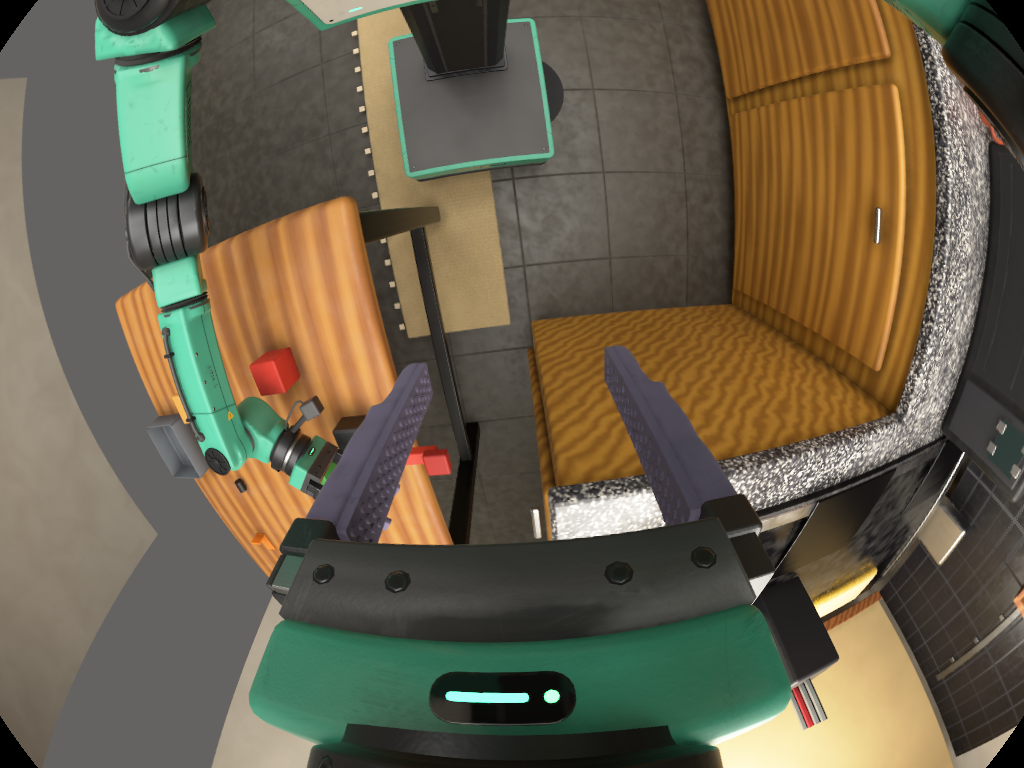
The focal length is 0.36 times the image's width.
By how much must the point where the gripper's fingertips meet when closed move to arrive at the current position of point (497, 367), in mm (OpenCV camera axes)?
(-56, -56, 1210)

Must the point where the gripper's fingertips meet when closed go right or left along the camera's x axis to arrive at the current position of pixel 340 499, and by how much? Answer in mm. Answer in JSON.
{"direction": "left", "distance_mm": 47}

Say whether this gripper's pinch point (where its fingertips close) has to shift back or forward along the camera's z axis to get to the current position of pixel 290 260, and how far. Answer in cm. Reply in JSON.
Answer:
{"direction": "forward", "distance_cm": 26.6}

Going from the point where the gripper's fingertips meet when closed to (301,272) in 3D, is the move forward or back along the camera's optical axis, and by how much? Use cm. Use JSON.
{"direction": "forward", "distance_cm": 27.5}

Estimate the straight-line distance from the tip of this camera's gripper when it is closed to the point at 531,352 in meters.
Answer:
1.036

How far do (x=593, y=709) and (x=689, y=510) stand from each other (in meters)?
0.053

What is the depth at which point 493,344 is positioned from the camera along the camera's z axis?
133.5 centimetres

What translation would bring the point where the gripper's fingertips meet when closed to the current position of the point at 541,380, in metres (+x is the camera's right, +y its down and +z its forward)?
(0.068, -0.002, 0.702)

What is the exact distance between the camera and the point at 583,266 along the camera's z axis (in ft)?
3.943

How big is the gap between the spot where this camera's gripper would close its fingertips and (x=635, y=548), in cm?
11.9

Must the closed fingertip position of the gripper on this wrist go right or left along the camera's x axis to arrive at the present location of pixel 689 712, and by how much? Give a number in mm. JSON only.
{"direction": "right", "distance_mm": 20}

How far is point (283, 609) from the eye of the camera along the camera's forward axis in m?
0.047

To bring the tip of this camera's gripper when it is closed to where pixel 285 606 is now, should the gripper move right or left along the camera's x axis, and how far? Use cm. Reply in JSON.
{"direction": "left", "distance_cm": 4.2}

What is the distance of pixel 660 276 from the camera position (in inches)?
47.77

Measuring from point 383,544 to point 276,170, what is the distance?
4.883 ft

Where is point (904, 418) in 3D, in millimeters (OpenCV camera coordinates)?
(815, 72, 447)

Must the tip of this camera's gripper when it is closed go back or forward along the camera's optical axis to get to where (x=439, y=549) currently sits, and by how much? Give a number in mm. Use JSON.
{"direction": "back", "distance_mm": 108}

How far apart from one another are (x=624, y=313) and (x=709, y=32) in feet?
3.845

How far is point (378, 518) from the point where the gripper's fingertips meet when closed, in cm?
9.3

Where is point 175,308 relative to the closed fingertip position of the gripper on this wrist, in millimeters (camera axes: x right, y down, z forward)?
(-356, -73, 98)
